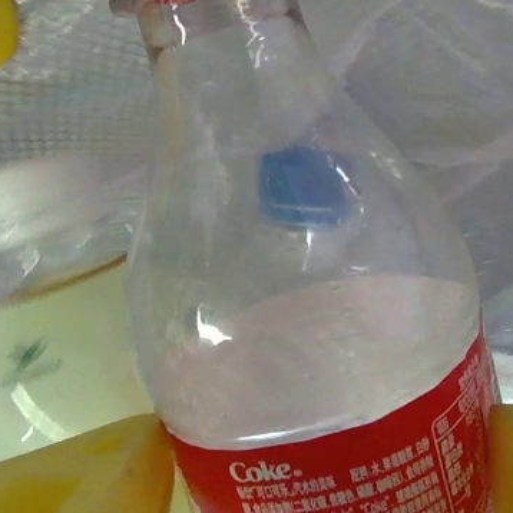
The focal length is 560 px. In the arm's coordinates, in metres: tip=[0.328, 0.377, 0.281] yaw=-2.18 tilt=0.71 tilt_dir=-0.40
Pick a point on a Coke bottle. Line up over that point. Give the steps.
Coke bottle: at (314, 303)
Spot straight below the gripper: (328, 437)
Offset right in the picture ≈ 0.003 m
Offset up in the picture ≈ 0.019 m
Picture right, in the arm's axes = (cos(yaw), sin(yaw)) = (cos(-2.18), sin(-2.18)) = (-0.572, -0.820)
Picture up, in the arm's axes = (-sin(yaw), cos(yaw)) = (0.820, -0.572)
Move = offset right · picture right + offset up · picture up = 0.003 · (-0.572, -0.820) + 0.019 · (0.820, -0.572) = (0.014, -0.013) m
Target = tip + move = (0.328, 0.377) + (0.014, -0.013) = (0.342, 0.364) m
Length of the move = √(0.014² + (-0.013)²) = 0.019 m
Lined up before moving (within 0.02 m)? 0.019 < 0.02, so yes
